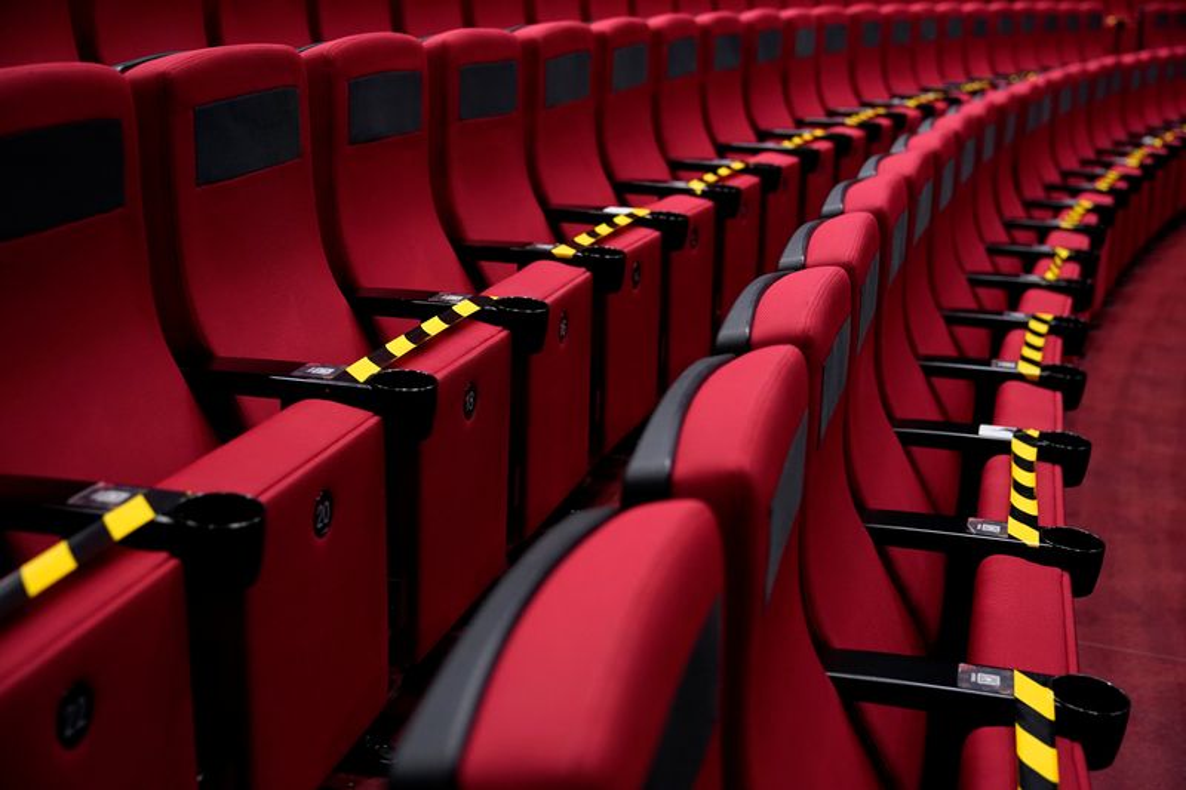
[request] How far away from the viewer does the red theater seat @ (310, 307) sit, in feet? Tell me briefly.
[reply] Looks like 10.8 feet.
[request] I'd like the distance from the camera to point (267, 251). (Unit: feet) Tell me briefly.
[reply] Its depth is about 10.5 feet.
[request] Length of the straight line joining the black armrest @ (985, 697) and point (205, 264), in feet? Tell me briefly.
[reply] It's about 4.4 feet.
